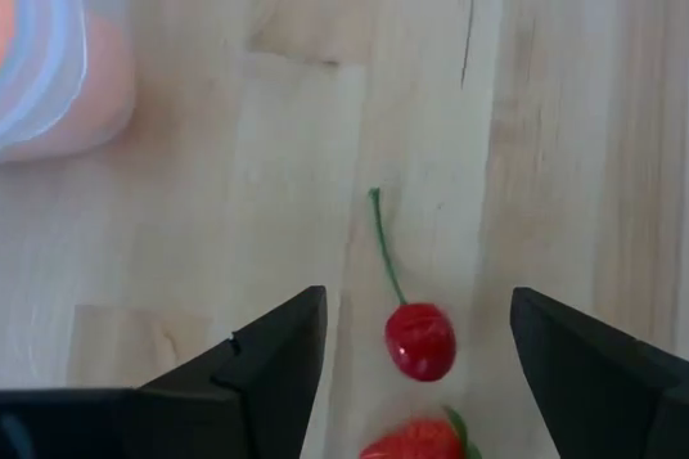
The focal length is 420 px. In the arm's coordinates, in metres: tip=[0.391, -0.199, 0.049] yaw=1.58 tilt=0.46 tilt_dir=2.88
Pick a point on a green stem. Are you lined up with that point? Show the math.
Green stem: pixel (386, 247)
Going straight down, the gripper lands at: (398, 296)
Error right in the image ≈ -0.004 m
Error up in the image ≈ 0.017 m
Image right, in the arm's axes = (cos(yaw), sin(yaw)) = (cos(1.58), sin(1.58)) = (-0.009, 1.000)
Image up, in the arm's axes = (-sin(yaw), cos(yaw)) = (-1.000, -0.009)
Move = error right × image right + error up × image up = -0.004 × (-0.009, 1.000) + 0.017 × (-1.000, -0.009) = (-0.017, -0.004) m
New position = tip + move = (0.391, -0.199) + (-0.017, -0.004) = (0.374, -0.203) m
Distance to move = √((-0.017)² + (-0.004)²) = 0.017 m
Lined up (within 0.02 m)? 0.017 < 0.02, so yes
